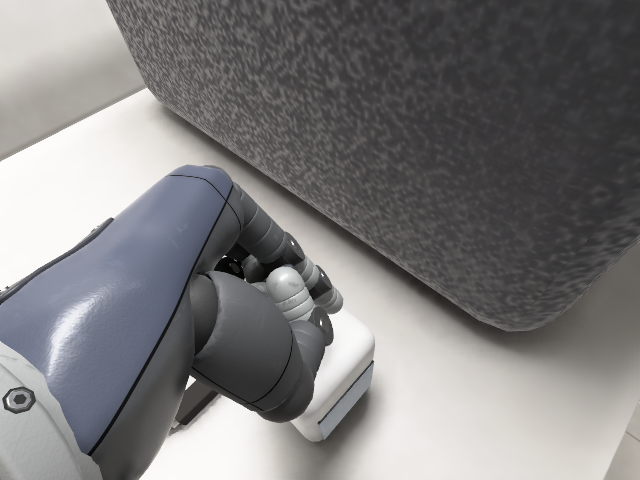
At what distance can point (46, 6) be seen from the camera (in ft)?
3.943

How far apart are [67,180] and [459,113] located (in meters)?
0.642

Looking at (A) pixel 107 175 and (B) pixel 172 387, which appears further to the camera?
(A) pixel 107 175

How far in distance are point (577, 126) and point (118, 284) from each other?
0.236 m

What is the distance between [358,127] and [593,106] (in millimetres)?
180

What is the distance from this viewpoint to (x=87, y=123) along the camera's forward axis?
72.6 centimetres

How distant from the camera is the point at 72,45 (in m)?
1.307

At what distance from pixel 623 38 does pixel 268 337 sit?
0.204 meters

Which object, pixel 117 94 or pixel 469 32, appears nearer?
pixel 469 32

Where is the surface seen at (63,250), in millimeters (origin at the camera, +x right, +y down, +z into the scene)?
(-370, 15, 538)

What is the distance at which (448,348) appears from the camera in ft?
1.368

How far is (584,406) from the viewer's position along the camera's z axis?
373 mm

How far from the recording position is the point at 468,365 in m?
0.404

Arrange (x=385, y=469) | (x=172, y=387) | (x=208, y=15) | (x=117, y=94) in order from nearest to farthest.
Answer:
(x=172, y=387) < (x=385, y=469) < (x=208, y=15) < (x=117, y=94)

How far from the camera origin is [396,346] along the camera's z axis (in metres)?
0.422

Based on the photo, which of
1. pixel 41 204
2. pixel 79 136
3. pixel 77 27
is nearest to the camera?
pixel 41 204

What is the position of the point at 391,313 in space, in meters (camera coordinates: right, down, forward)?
(0.086, 0.088, 0.447)

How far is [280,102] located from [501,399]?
1.265ft

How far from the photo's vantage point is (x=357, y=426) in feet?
1.232

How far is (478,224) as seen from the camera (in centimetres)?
30.5

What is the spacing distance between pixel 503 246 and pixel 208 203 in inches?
10.22

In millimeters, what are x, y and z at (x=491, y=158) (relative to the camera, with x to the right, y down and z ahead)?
(118, -56, 258)

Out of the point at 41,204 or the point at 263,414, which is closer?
the point at 263,414
